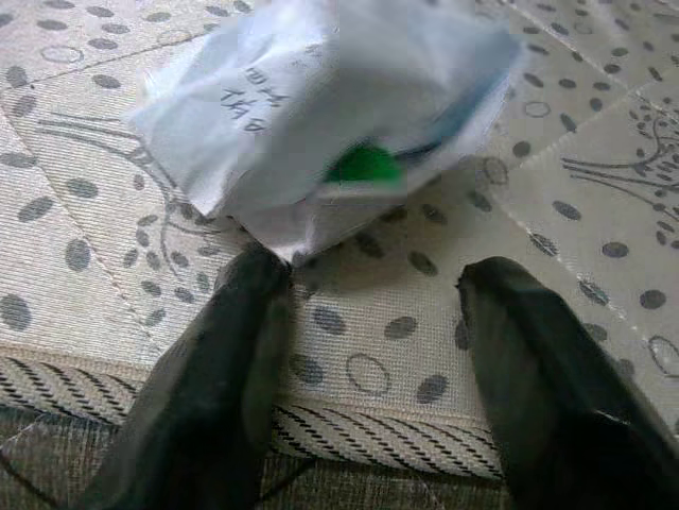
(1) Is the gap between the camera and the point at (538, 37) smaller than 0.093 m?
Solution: no
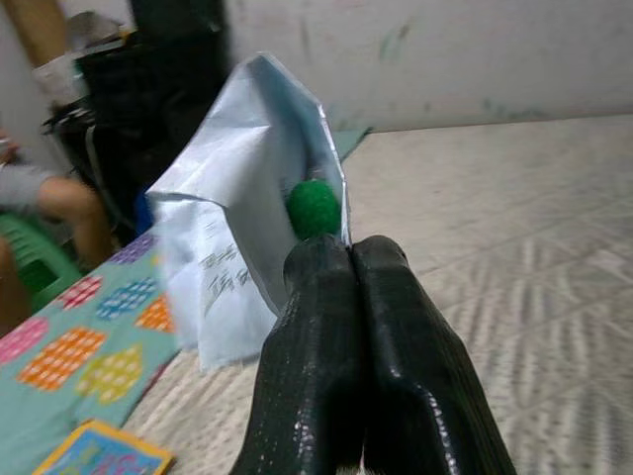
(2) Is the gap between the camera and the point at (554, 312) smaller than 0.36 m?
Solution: no
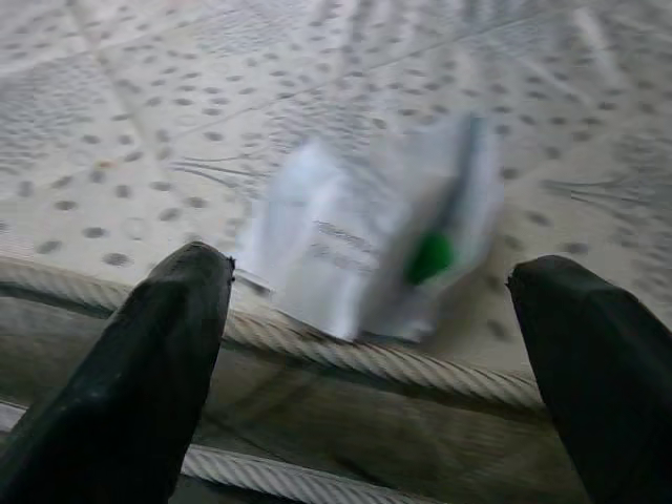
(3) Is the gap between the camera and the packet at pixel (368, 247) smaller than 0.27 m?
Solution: yes
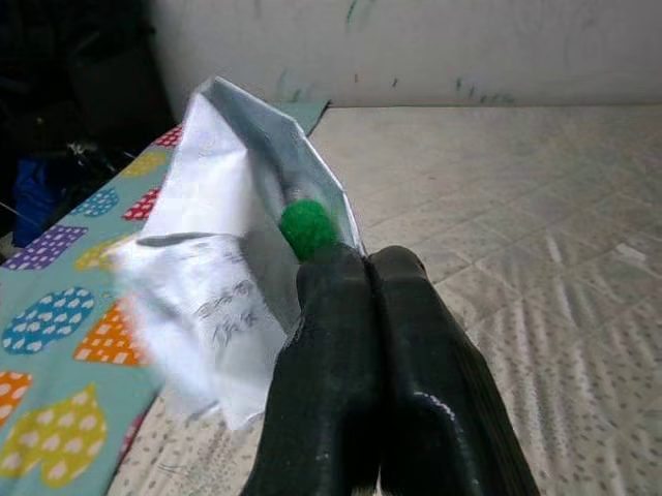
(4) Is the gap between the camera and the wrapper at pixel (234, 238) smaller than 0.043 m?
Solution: no
